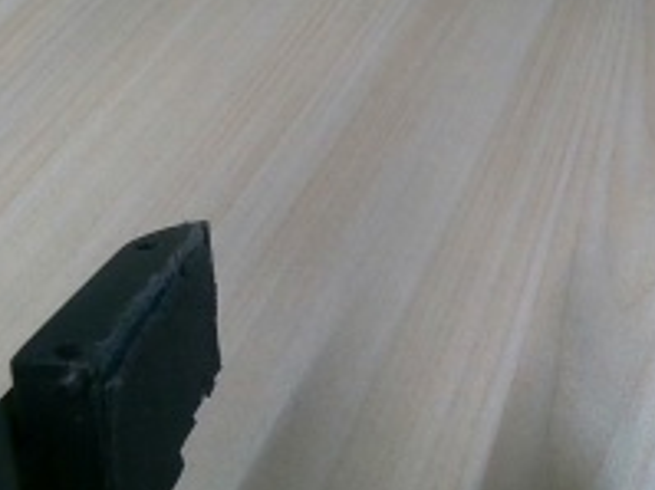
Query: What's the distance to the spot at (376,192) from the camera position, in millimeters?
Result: I'd say 152 millimeters.
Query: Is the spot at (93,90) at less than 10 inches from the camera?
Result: Yes
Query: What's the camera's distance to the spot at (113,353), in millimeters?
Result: Its depth is about 70 millimeters.
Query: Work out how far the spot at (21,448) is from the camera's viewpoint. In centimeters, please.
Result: It's 6.9 centimeters away.
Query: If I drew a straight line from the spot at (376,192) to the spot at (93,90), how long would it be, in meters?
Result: The distance is about 0.070 meters.
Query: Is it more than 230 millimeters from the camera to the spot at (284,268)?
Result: No
